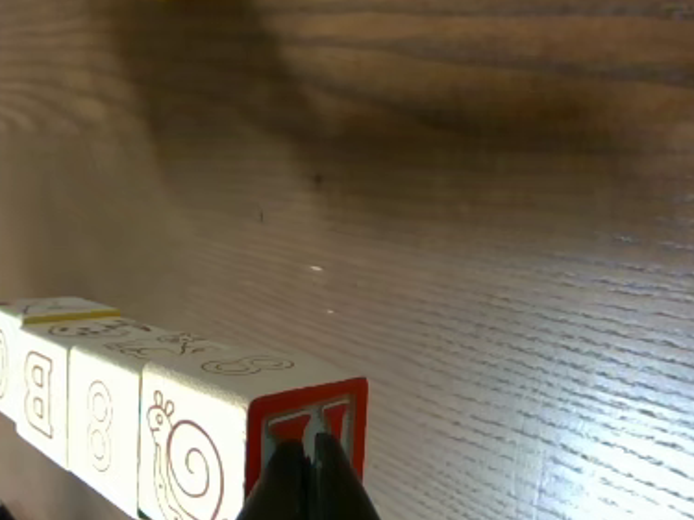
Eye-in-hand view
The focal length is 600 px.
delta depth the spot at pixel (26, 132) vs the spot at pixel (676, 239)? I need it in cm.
27.6 centimeters

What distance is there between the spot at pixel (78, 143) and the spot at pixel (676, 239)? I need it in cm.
33.8 centimeters

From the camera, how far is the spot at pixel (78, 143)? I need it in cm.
36.9 centimeters

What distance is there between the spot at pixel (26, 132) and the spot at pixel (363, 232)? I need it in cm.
33.4 centimeters

